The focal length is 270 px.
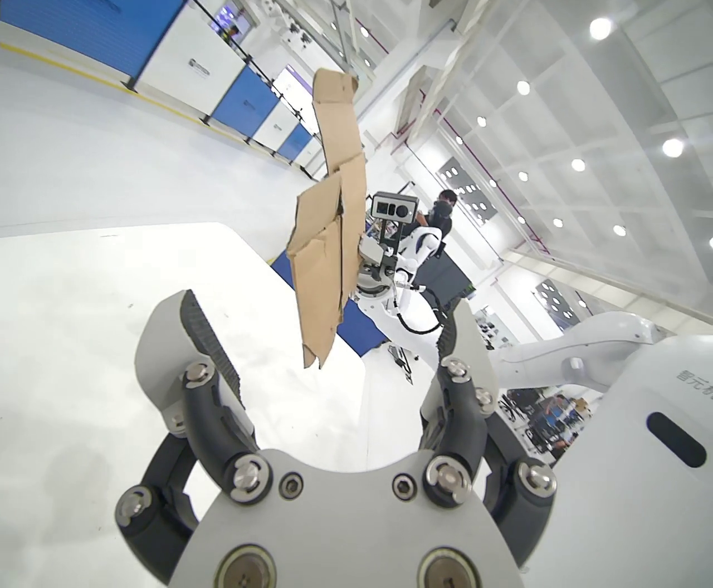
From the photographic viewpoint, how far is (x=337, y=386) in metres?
0.627

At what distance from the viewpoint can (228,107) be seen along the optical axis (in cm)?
393.9

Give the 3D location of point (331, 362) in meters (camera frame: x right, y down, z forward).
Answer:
(-0.039, 0.156, 0.683)

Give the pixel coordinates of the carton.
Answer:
[326,244]

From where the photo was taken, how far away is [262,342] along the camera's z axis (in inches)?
21.04

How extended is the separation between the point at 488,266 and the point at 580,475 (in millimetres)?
6860

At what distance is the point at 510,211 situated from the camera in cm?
625.0

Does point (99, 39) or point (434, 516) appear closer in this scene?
point (434, 516)

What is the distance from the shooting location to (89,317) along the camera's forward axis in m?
0.315

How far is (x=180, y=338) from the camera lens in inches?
3.16

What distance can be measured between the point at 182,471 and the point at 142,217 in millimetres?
2076

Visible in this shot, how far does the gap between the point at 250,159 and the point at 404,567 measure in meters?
5.172

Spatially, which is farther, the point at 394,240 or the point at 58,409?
the point at 394,240

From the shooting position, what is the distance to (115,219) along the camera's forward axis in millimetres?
1452

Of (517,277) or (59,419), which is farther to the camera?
(517,277)

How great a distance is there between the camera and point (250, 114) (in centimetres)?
431.6

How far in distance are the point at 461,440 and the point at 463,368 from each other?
1.08 inches

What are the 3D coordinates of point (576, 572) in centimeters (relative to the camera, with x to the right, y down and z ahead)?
(24.4, 28.8, 24.2)
